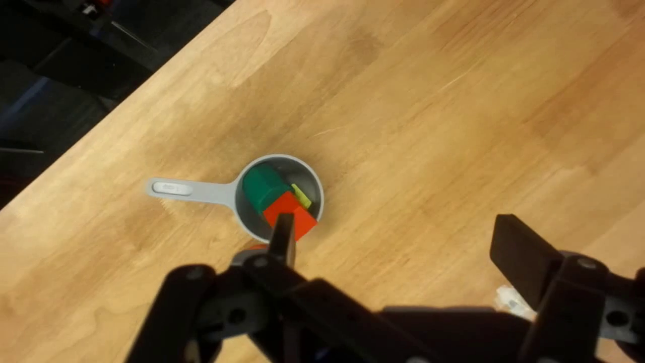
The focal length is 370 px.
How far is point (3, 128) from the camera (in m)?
1.156
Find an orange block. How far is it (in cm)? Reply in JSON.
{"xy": [285, 204], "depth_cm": 32.6}
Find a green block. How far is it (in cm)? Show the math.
Position in the image: (265, 185)
Edges: (247, 197), (278, 173)
Size in the image = √((278 − 247)² + (197 − 173)²) = 39 px
Real size ≈ 3.6 cm
Depth = focal length × real size / size in the image = 370 × 3.6 / 39 = 34.2 cm
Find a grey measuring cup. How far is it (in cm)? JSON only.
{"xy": [224, 194], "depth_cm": 34.8}
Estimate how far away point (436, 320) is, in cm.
9.3
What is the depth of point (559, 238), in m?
0.405
